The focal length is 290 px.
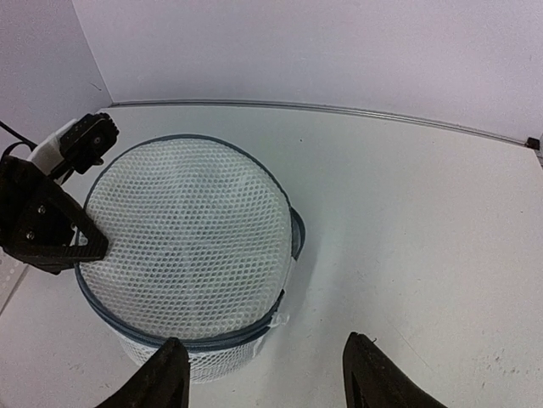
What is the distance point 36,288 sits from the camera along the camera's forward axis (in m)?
0.352

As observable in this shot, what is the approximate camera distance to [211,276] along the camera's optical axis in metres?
0.175

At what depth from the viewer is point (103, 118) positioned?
22.1 cm

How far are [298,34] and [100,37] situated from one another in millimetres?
546

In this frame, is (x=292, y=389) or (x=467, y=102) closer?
(x=292, y=389)

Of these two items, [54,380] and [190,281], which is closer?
[190,281]

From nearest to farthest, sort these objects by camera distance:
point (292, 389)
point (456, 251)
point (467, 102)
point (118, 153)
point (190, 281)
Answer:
point (190, 281), point (292, 389), point (456, 251), point (467, 102), point (118, 153)

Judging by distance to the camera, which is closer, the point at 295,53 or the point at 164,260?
the point at 164,260

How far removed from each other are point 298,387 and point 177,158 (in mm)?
233

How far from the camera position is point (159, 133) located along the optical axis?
0.575 metres

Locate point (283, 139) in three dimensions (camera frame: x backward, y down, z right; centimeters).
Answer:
(-49.6, -11.2, 3.1)

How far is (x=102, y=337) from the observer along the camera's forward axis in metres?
0.294

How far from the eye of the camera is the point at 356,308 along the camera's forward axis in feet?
0.936

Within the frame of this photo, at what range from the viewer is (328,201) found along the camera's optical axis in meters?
0.389

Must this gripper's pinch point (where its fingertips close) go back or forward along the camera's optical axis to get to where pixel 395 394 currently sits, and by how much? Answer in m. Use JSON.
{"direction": "back", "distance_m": 0.037}

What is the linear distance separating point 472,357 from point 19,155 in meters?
0.926

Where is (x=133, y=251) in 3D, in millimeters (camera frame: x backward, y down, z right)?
(-180, 31, -88)

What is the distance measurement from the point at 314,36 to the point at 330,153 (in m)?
0.238

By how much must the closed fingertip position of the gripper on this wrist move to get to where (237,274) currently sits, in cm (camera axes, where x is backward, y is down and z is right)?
(-8.3, -0.8, -1.8)

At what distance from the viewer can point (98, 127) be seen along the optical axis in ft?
0.722

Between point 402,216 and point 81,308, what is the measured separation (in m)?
0.446

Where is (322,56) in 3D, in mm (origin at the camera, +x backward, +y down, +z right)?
(-511, -288, 111)

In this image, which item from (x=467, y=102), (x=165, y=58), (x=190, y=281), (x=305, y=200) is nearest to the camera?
(x=190, y=281)

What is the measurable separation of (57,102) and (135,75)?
0.233 metres

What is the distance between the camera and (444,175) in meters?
0.390

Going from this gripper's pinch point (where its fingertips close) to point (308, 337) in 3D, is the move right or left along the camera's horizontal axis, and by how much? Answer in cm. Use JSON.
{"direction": "right", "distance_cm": 4.3}

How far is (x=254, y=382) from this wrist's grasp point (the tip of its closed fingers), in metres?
0.198
